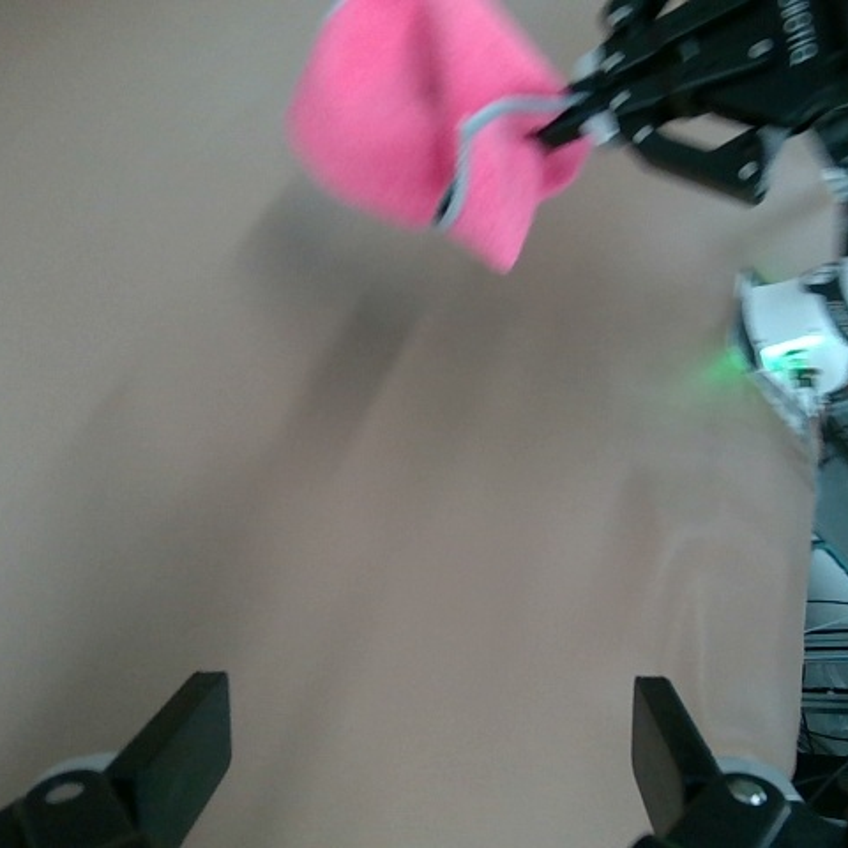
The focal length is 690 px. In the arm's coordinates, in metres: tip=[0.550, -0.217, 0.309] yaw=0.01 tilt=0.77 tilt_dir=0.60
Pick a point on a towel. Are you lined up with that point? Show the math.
Towel: pixel (430, 124)
Going straight down, the gripper lands at: (124, 669)
Gap right in the image ≈ 0.072 m
Gap up in the image ≈ 0.283 m
Image right, in the arm's axes = (cos(yaw), sin(yaw)) = (cos(0.01), sin(0.01)) = (1.000, 0.010)
Image up, in the arm's axes = (-sin(yaw), cos(yaw)) = (-0.010, 1.000)
Move = gap right × image right + gap up × image up = 0.072 × (1.000, 0.010) + 0.283 × (-0.010, 1.000) = (0.069, 0.284) m
New position = tip + move = (0.550, -0.217) + (0.069, 0.284) = (0.619, 0.067) m
Distance to move = √(0.069² + 0.284²) = 0.292 m
Lined up (within 0.02 m)? 0.292 ≥ 0.02, so no
